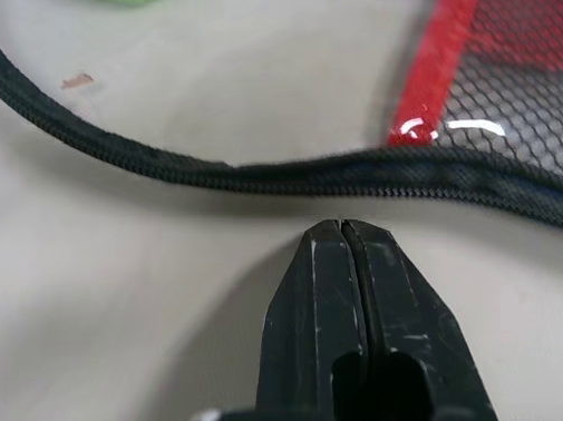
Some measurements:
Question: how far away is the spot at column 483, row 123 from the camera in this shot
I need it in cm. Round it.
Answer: about 11 centimetres

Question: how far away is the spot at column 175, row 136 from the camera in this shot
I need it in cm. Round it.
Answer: about 11 centimetres

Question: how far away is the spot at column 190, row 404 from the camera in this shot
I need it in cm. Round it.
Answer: about 9 centimetres

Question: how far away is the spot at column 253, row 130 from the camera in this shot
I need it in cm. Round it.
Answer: about 11 centimetres

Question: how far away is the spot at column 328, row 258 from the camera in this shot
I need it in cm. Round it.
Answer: about 7 centimetres

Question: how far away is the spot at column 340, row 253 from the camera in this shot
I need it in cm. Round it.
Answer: about 8 centimetres

